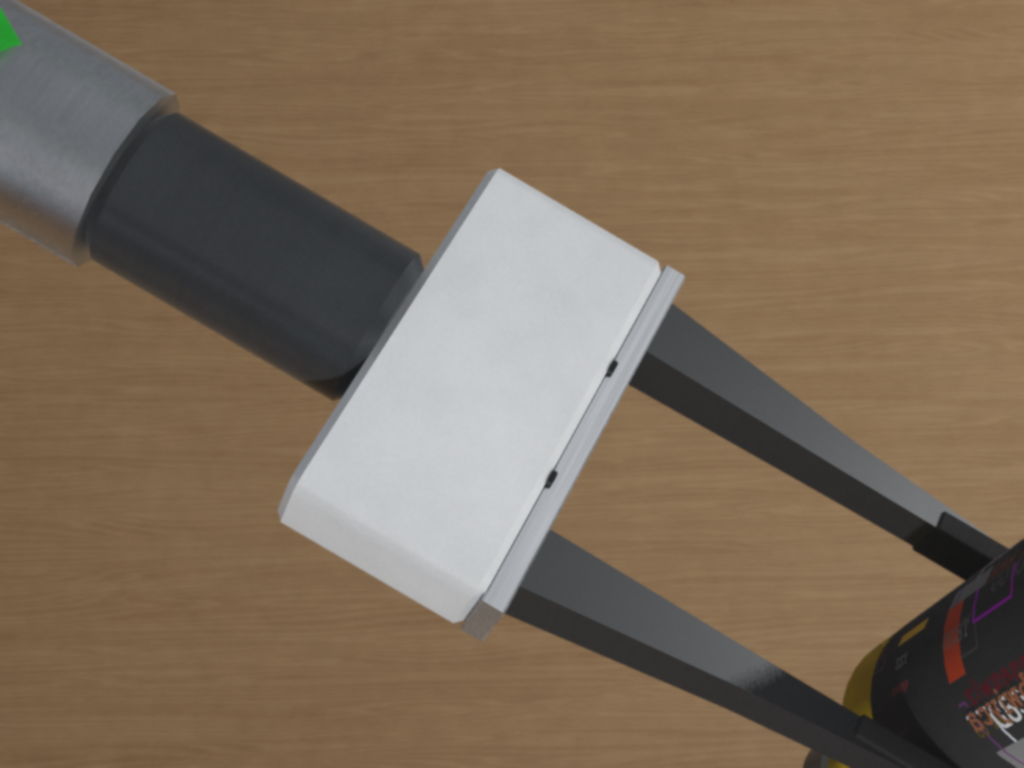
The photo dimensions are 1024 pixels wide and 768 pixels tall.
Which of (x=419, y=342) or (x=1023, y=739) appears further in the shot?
(x=419, y=342)

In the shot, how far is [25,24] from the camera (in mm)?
418

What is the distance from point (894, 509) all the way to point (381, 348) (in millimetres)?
131

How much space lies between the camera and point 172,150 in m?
0.415

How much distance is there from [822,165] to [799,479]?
1.407 m

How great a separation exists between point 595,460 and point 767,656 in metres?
0.236

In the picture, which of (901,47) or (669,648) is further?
(901,47)

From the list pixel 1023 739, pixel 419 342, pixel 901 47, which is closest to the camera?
pixel 1023 739

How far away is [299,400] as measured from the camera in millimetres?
1702

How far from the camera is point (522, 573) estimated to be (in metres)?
0.403

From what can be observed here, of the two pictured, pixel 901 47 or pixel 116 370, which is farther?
pixel 901 47

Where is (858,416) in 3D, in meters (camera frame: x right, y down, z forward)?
(0.322, 0.030, 1.701)

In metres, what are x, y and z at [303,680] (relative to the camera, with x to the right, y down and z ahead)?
(-0.181, 0.257, 1.588)

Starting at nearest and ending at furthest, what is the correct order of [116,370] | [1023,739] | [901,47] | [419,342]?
[1023,739] → [419,342] → [116,370] → [901,47]

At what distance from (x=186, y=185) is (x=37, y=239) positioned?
0.132 feet

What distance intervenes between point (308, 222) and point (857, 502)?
15.0 centimetres

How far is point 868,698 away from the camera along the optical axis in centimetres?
44.3

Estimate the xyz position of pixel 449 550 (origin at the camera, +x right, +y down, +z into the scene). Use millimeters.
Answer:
(-14, 36, 397)

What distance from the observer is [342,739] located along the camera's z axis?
156.6 centimetres

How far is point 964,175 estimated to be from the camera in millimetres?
1814

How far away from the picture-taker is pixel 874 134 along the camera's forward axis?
1834 mm

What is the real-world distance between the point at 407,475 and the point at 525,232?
73 millimetres

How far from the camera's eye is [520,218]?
1.448 feet
